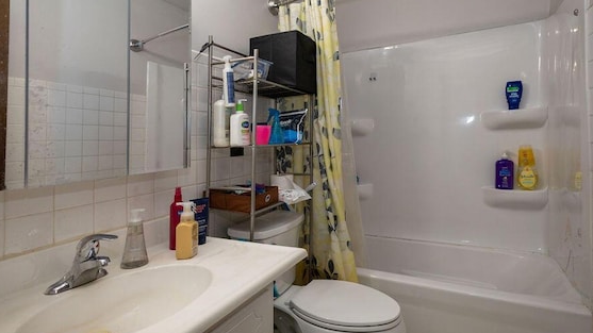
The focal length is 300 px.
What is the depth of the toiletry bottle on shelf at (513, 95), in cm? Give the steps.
Edge pixels: (514, 80), (514, 110)
Real size ~ 18.0 cm
Size in pixels = 110 - 80 = 30 px
Depth = focal length * real size / size in pixels = 300 * 18.0 / 30 = 180.0 cm
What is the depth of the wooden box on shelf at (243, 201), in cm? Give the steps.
Edge pixels: (208, 201), (278, 198)
Real size ~ 29.0 cm
Size in pixels = sqrt((278 - 208)**2 + (201 - 198)**2) = 70 px
Depth = focal length * real size / size in pixels = 300 * 29.0 / 70 = 124.3 cm
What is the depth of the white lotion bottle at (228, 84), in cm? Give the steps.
Edge pixels: (228, 55), (229, 106)
Real size ~ 21.0 cm
Size in pixels = sqrt((229 - 228)**2 + (106 - 55)**2) = 51 px
Depth = focal length * real size / size in pixels = 300 * 21.0 / 51 = 123.5 cm
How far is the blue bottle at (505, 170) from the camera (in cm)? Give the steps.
Edge pixels: (505, 151), (505, 190)
Real size ~ 23.8 cm
Size in pixels = 190 - 151 = 39 px
Depth = focal length * real size / size in pixels = 300 * 23.8 / 39 = 183.1 cm
